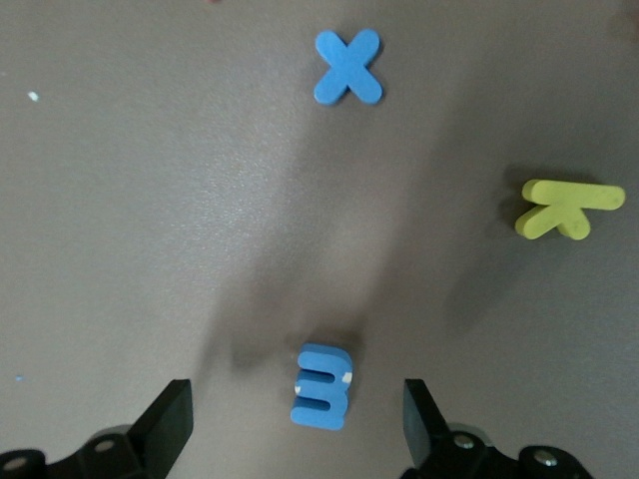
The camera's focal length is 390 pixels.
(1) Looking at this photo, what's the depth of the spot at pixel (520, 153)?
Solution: 144 mm
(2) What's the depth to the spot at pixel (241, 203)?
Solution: 156 mm
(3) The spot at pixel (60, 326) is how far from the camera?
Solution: 176 mm
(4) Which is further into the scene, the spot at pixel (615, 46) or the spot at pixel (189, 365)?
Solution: The spot at pixel (189, 365)
